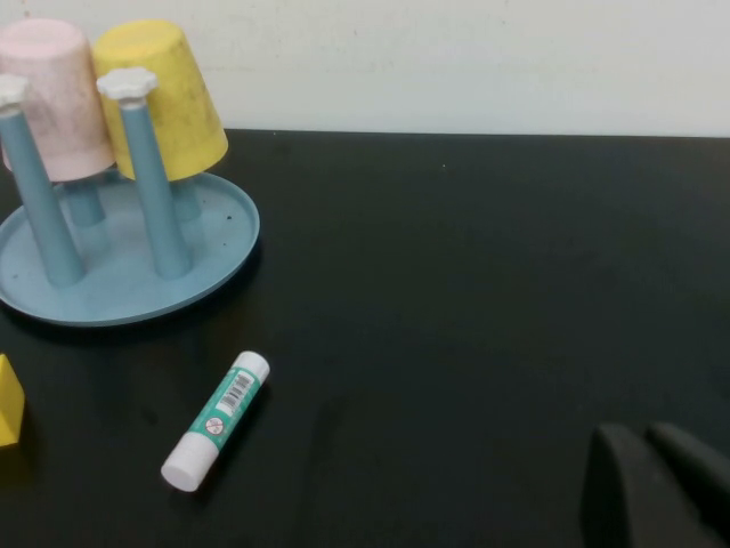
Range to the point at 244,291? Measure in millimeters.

466 mm

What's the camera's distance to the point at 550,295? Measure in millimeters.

468 mm

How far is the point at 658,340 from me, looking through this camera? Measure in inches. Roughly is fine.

17 in

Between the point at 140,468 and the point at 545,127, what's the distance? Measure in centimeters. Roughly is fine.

49 cm

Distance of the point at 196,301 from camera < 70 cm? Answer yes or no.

yes

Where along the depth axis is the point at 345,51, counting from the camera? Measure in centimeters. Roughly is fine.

63 cm

